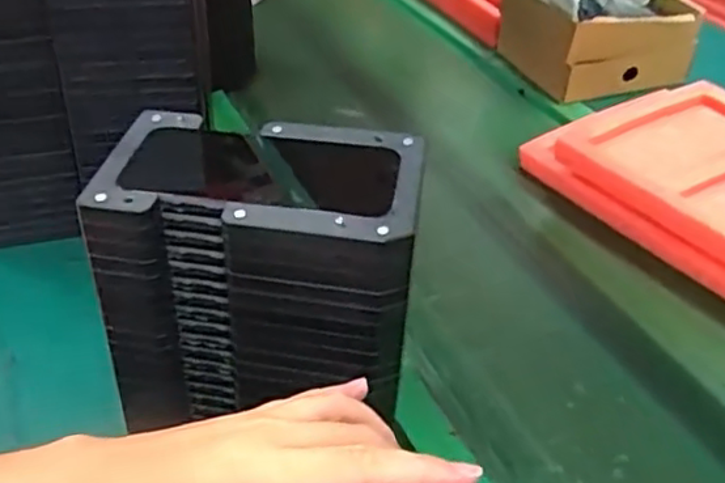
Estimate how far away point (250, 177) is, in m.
0.447
